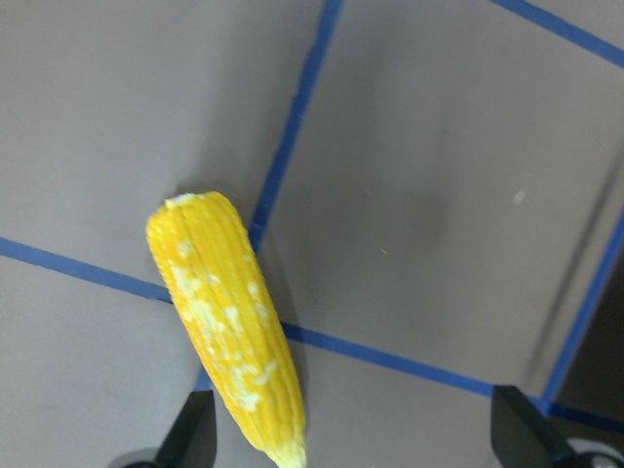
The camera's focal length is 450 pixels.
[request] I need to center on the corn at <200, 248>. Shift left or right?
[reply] Left, no doubt.
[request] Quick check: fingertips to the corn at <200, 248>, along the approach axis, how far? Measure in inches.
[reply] I'd say 3.0 in.
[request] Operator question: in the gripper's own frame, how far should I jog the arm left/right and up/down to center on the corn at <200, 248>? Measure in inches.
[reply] Move 2.8 in to the left and 1.7 in up.
